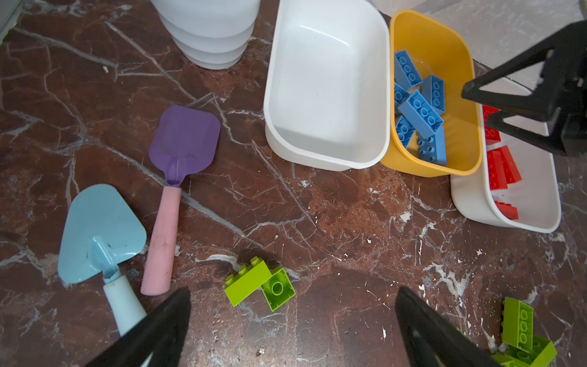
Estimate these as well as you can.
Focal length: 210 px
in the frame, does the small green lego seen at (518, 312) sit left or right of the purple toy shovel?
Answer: Right
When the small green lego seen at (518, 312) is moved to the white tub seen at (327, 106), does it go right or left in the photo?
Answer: Left
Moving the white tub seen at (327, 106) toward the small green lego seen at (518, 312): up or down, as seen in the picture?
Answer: Down
